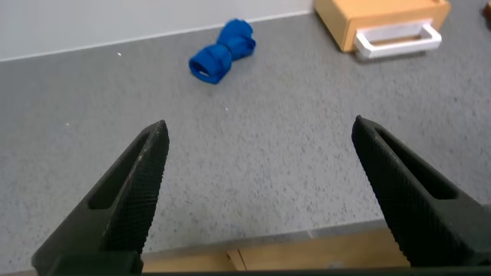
Input: I'm curious how long the handle at (x=391, y=31) is. In meters, please.
Output: 0.153
Input: How far apart are the handle at (x=391, y=31) and the drawer at (x=350, y=16) in real space, point to point (meters)?
Output: 0.095
